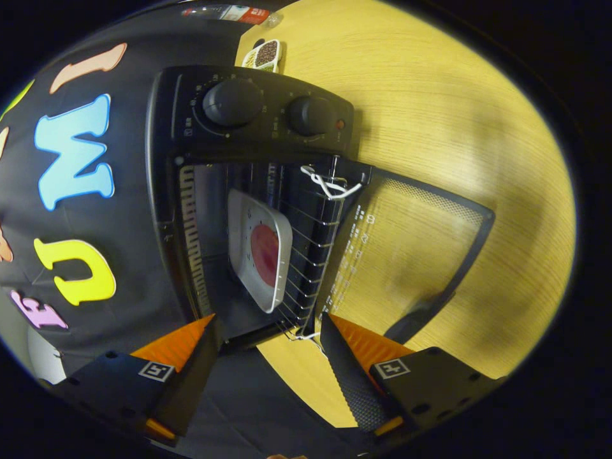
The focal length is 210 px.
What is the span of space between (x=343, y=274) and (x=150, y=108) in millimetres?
283

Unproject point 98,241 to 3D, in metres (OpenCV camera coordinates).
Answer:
(-0.624, 0.039, 0.377)

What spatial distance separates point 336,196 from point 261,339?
0.22 m

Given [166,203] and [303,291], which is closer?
[166,203]

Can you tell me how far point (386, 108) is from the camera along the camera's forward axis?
0.17 metres

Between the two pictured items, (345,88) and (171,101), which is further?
(345,88)

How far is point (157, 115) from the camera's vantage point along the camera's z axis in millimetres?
78

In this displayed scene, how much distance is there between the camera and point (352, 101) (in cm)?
20.2

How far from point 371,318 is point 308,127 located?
0.25 m

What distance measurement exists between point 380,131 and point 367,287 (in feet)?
0.68

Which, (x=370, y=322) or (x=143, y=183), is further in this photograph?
(x=143, y=183)

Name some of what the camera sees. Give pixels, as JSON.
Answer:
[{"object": "toaster oven", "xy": [250, 190]}, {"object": "wire rack", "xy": [310, 255]}, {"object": "white tray", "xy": [261, 251]}, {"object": "small packet", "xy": [264, 56]}, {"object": "wooden desk", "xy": [434, 115]}, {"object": "bottle", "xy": [230, 13]}]

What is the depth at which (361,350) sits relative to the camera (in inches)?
3.55

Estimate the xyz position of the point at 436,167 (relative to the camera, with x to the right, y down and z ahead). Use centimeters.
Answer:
(12.5, -6.5, 15.4)

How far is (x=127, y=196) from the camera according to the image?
416 mm

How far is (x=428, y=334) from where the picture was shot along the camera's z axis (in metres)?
0.17

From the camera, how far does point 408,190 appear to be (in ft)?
0.59

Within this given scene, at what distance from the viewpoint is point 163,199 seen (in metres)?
0.11
